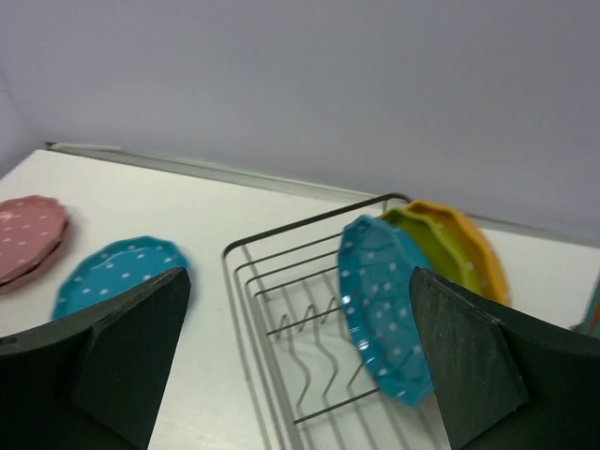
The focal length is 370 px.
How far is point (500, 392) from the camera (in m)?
0.08
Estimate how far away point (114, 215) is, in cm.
65.7
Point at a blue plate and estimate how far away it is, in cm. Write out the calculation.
Position in the image: (124, 264)
Endpoints: (59, 290), (175, 245)
Size in the image = √((175 - 59)² + (290 - 245)²) = 124 px
Actual size ≈ 17.5 cm
Distance from the camera = focal length · actual size / size in the image = 370 · 17.5 / 124 = 52.2 cm
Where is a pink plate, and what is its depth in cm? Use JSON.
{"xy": [32, 220], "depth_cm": 62.4}
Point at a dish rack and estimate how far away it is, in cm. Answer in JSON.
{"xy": [317, 400], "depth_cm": 42.4}
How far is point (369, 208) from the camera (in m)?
0.62
